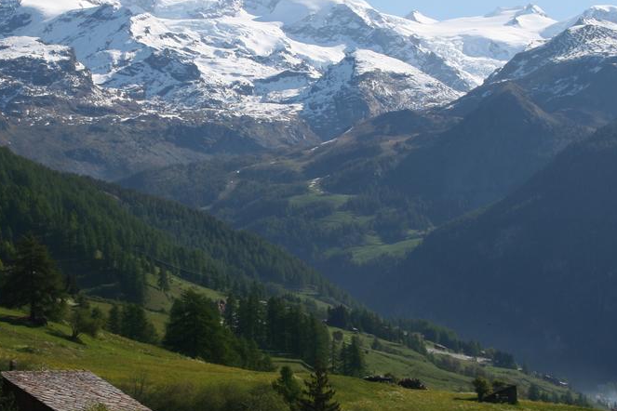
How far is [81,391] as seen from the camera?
2577 inches

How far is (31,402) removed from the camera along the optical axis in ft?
200

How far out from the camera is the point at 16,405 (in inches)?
2202

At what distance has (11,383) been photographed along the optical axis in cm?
6114

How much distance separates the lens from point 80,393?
213ft
